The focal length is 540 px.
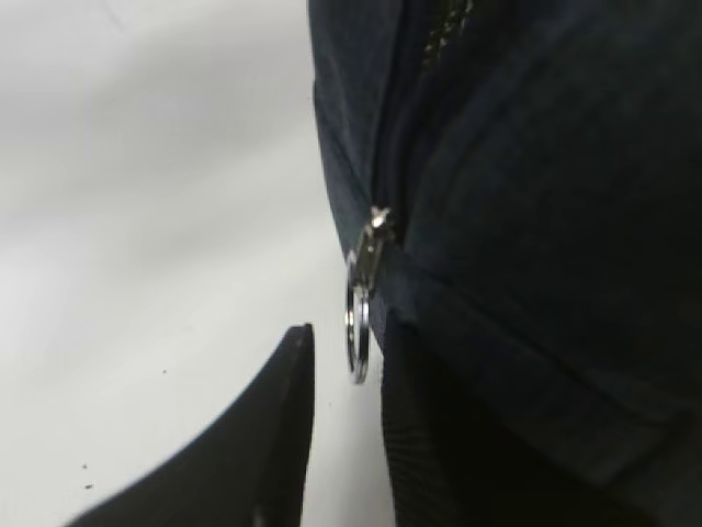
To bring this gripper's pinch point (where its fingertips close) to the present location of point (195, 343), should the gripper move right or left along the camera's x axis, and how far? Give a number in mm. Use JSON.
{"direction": "left", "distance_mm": 54}

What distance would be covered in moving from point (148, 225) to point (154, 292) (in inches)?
1.27

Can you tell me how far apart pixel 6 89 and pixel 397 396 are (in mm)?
273

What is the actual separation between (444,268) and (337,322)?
109 mm

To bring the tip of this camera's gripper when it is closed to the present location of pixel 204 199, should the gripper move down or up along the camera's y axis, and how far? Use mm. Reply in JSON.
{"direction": "up", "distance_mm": 44}

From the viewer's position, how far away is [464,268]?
3.21 inches

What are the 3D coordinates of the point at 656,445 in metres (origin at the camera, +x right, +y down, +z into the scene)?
(0.047, 0.032, 0.085)

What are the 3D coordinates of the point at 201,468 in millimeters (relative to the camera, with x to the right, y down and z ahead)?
(-19, 28, 68)

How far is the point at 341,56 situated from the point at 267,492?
0.064 m

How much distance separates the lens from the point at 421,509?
7.8 centimetres

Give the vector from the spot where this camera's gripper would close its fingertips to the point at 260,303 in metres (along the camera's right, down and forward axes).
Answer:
(-0.033, -0.003, 0.076)

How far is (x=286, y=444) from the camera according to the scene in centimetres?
7.7

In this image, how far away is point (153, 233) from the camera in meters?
0.218

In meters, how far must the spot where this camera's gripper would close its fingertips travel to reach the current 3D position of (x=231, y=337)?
0.081

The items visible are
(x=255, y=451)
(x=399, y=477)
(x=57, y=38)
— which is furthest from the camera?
(x=57, y=38)

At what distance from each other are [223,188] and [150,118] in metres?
0.059

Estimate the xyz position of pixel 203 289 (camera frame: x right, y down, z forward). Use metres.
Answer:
(-0.056, 0.017, 0.202)

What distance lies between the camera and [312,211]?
21.8cm

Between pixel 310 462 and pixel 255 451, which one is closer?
pixel 255 451

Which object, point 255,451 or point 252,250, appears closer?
point 255,451

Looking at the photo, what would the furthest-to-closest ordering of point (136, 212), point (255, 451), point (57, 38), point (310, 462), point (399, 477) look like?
1. point (57, 38)
2. point (136, 212)
3. point (310, 462)
4. point (399, 477)
5. point (255, 451)

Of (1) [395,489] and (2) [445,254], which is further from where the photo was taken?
(1) [395,489]

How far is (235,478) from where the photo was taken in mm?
65

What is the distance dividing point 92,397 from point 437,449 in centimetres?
15.0

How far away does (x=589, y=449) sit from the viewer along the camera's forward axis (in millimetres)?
93

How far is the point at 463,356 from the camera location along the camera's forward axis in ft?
0.320

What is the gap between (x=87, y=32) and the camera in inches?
11.53
